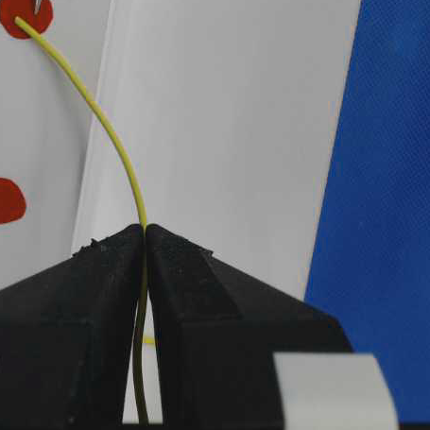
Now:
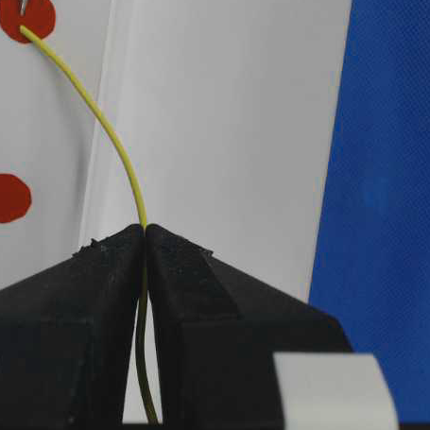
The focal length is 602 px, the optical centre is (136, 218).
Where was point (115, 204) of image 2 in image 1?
[134, 42]
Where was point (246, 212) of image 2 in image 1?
[267, 55]
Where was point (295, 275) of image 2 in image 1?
[314, 124]
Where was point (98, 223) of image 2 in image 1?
[117, 60]
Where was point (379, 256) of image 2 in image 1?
[400, 106]
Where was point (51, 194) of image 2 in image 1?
[72, 11]
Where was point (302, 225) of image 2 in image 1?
[324, 71]
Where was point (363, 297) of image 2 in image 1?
[382, 148]
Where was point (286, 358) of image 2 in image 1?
on the gripper
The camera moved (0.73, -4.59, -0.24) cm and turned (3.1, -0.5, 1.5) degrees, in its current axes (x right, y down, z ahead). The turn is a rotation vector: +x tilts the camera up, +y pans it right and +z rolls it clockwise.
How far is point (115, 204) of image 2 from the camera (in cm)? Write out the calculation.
Same point in image 1: (134, 42)
Lens distortion: small
Corrected for the turn = (134, 42) rotated by (-3.1, 0.5, -1.5) degrees = (135, 77)
Disparity in y = 77 − 204 = -127 px
Pixels from centre = 77 − 218 = -141 px
Depth = (focal length × move down − pixels from centre × move ahead) ÷ disparity = (602 × (-4.59) − (-141) × (-0.24)) ÷ (-127) = (-2763.18 − 33.84) ÷ (-127) = -2797.02 ÷ (-127) = 22.0 cm
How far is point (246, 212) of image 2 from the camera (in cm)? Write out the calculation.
Same point in image 1: (267, 55)
Lens distortion: small
Corrected for the turn = (267, 55) rotated by (-3.1, 0.5, -1.5) degrees = (267, 86)
Disparity in y = 86 − 212 = -126 px
Pixels from centre = 86 − 218 = -132 px
Depth = (focal length × move down − pixels from centre × move ahead) ÷ disparity = (602 × (-4.59) − (-132) × (-0.24)) ÷ (-126) = (-2763.18 − 31.68) ÷ (-126) = -2794.86 ÷ (-126) = 22.2 cm
